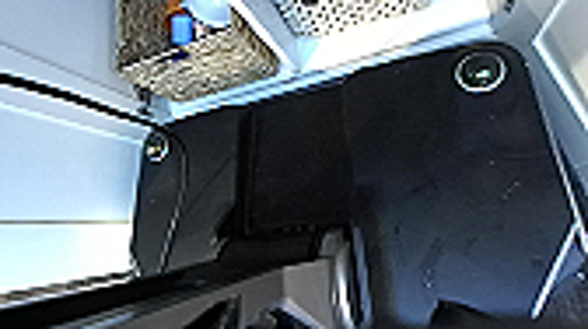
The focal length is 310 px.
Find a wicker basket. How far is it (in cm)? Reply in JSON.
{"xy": [229, 61], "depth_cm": 65.3}
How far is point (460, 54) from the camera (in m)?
0.409
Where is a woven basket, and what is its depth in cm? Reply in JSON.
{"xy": [320, 19], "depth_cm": 64.7}
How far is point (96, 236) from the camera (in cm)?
60.9
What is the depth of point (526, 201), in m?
0.340
